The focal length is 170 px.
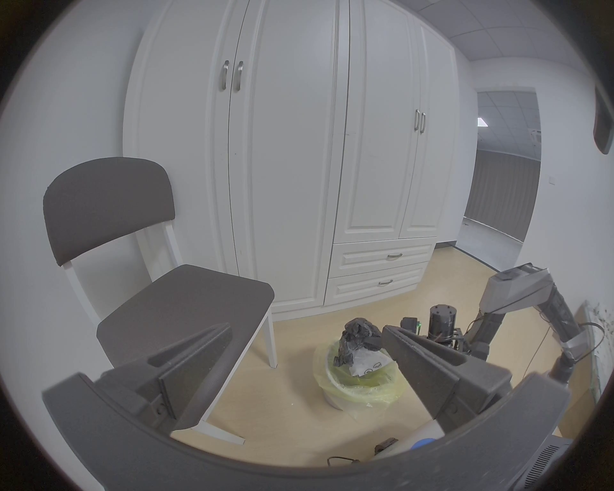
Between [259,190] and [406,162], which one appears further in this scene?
[406,162]

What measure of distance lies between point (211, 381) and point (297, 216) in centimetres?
54.8

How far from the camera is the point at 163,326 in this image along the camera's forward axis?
26.5cm

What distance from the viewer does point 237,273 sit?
64.5 centimetres

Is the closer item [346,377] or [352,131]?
[346,377]

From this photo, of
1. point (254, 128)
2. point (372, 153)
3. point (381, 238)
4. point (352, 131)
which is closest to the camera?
point (254, 128)

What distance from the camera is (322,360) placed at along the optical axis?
0.44 metres

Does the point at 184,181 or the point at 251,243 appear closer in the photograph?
the point at 184,181

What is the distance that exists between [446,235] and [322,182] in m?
2.33

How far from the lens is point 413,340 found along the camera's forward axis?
0.06m

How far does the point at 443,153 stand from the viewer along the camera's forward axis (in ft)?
2.23

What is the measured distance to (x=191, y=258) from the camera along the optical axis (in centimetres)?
56.0

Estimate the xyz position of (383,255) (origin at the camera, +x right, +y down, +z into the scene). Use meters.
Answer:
(0.408, 0.052, 0.834)

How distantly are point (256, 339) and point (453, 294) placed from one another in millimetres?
1490

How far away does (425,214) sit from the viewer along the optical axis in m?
0.81

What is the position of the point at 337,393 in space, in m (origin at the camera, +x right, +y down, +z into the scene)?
(0.083, 0.399, 0.351)

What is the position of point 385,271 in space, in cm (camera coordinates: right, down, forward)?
(45.6, 14.6, 89.8)

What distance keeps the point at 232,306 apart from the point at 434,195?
42.86 inches

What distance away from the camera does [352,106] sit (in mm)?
486

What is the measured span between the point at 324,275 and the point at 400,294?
70.0 cm

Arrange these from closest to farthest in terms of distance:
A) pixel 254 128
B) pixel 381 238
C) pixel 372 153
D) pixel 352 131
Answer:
pixel 254 128, pixel 352 131, pixel 372 153, pixel 381 238

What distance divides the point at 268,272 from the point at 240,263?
0.12m

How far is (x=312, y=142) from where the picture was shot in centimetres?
51.3
